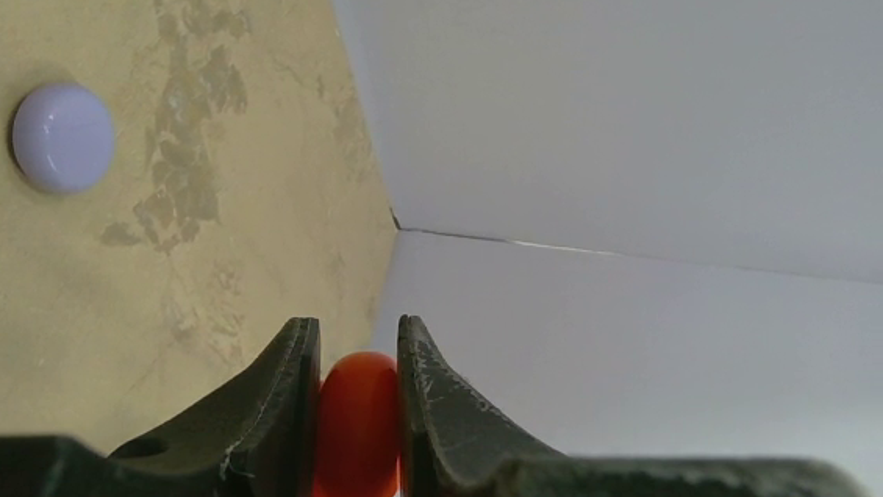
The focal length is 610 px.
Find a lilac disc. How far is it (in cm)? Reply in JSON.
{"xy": [61, 133], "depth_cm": 26.2}
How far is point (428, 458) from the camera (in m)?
0.071
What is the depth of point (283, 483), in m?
0.083
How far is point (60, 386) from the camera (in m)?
0.303
